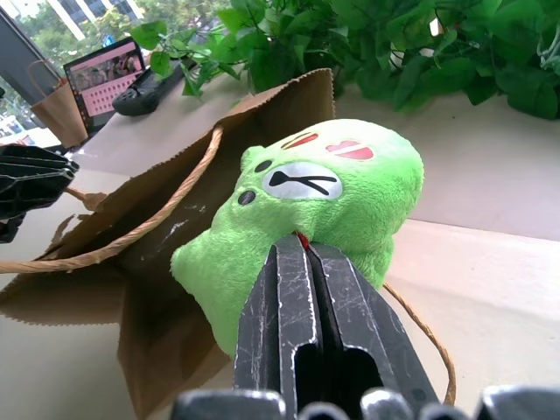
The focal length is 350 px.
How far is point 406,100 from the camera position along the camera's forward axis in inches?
13.98

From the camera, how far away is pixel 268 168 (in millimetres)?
132

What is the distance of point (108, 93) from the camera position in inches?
32.66

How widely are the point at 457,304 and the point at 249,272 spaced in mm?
161

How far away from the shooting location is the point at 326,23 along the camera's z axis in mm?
373

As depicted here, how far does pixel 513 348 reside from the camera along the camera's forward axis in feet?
0.611

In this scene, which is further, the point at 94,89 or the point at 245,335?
the point at 94,89

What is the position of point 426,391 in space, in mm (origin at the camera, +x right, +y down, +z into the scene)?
(24, 29, 55)

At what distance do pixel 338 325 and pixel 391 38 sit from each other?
34.8 centimetres

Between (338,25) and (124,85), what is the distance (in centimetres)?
61.9

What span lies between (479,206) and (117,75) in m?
0.825

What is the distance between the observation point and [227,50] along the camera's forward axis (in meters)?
0.518

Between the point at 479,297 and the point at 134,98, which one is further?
the point at 134,98

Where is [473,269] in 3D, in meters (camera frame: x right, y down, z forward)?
(0.129, 0.039, 0.225)

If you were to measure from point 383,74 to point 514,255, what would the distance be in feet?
0.750

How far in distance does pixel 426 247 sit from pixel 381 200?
0.510 feet

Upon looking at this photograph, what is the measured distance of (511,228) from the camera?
0.234 meters

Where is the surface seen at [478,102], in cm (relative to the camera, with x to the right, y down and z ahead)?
(19.2, -10.3, 32.7)

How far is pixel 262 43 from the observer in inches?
17.22

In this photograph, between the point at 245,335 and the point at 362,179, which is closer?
the point at 245,335

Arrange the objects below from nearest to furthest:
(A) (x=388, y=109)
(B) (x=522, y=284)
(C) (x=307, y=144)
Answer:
(C) (x=307, y=144), (B) (x=522, y=284), (A) (x=388, y=109)

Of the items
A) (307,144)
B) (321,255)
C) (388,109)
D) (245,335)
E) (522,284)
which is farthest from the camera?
(388,109)

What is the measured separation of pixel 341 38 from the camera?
1.206 feet
